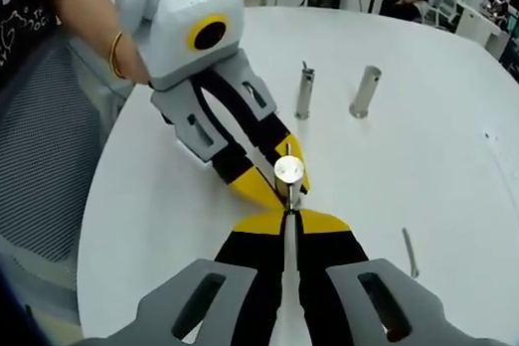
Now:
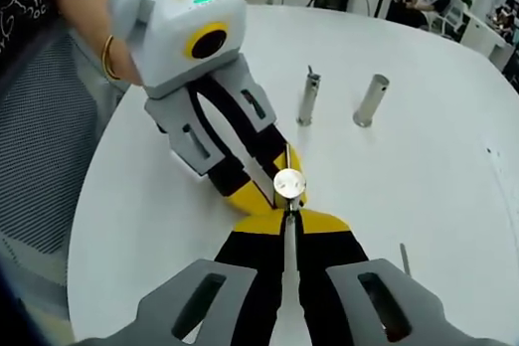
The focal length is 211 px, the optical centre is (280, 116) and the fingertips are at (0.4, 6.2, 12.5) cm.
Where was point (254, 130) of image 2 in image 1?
[255, 119]
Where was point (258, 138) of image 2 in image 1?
[259, 126]
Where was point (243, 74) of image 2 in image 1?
[243, 66]
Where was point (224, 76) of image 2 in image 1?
[225, 68]
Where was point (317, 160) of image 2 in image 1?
[315, 153]
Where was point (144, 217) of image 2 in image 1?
[152, 211]
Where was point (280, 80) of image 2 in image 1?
[278, 77]
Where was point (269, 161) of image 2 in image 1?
[271, 148]
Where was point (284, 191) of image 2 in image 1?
[284, 176]
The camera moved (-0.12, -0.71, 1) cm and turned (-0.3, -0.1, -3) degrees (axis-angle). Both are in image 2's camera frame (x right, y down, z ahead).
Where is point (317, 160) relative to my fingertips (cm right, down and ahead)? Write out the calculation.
Same point in image 1: (315, 153)
Lens distortion: small
Without the rotation = (315, 153) rotated by (0.3, 0.1, 3) degrees = (313, 154)
Disparity in y = 154 - 160 = -6 px, too small to triangulate
Depth ~ 20.4 cm
Right of the camera = (x - centre x) * depth / focal length = (317 - 280) * 20.4 / 211 = 3.6 cm
Down from the camera = (y - centre y) * depth / focal length = (160 - 116) * 20.4 / 211 = 4.3 cm
Offset = (right, down, depth) - fingertips = (3.6, 4.3, 20.4) - (0.4, 6.2, 12.5) = (3.2, -1.9, 7.9) cm
Is that point where the fingertips would close? no
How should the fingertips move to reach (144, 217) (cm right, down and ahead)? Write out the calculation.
Same point in image 1: (152, 211)
Lens distortion: too large to triangulate
Depth ~ 14.5 cm
Right of the camera ~ -12.3 cm
Down from the camera ~ 9.1 cm
Offset = (right, down, depth) - fingertips = (-12.3, 9.1, 14.5) - (0.4, 6.2, 12.5) = (-12.7, 2.9, 2.0) cm
Is that point where the fingertips would close? no
